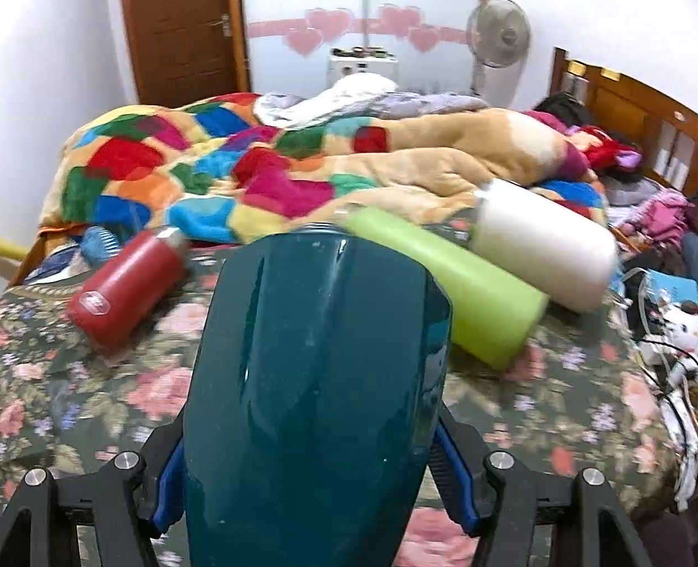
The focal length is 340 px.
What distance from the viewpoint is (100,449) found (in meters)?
0.176

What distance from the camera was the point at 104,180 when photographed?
50.8cm

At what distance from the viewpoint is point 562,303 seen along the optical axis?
0.861ft

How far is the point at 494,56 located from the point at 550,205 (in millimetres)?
1676

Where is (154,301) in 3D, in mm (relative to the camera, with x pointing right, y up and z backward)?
(-166, -14, -258)

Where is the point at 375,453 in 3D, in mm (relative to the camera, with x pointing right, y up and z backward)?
(6, -35, -64)

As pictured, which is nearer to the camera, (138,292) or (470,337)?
(470,337)

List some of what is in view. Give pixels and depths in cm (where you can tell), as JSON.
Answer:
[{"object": "red bottle", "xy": [125, 293], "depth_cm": 22.9}, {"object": "white bottle", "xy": [542, 249], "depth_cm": 24.6}, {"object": "green bottle", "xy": [453, 286]}, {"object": "floral tablecloth", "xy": [36, 391], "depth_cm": 22.6}, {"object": "dark teal cup", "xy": [314, 419], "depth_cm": 6.2}]

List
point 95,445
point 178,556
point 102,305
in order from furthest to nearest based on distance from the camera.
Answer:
point 102,305, point 95,445, point 178,556

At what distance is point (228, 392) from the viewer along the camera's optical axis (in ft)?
0.221

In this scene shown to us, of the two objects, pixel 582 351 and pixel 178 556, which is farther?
pixel 582 351

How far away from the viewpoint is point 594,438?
19.1 cm

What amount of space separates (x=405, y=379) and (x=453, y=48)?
7.707ft

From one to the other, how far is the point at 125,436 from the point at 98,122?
33.71 inches

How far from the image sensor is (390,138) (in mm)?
695

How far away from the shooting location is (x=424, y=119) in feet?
2.229

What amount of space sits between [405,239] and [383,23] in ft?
6.696

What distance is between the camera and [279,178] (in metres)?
0.562
